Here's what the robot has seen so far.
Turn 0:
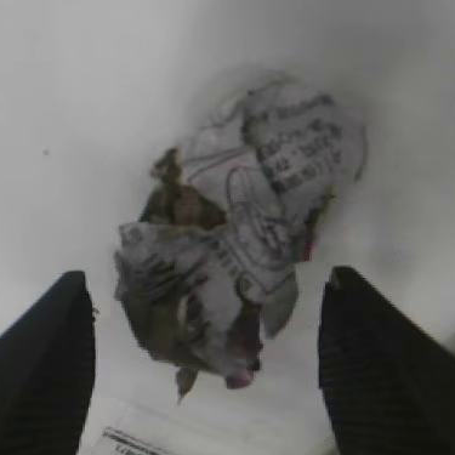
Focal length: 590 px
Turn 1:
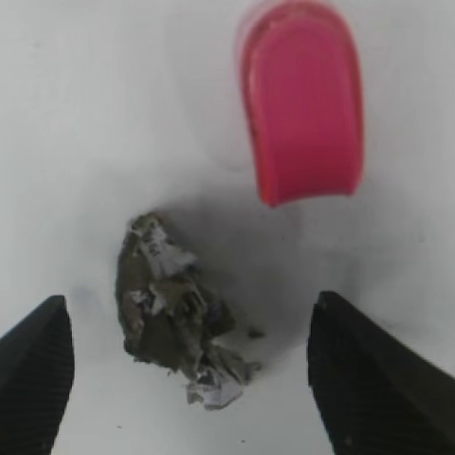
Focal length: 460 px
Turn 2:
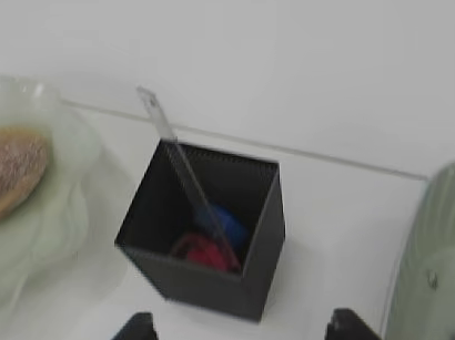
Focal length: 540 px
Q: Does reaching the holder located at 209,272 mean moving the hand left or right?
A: left
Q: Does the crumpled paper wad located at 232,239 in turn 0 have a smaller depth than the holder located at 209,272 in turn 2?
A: yes
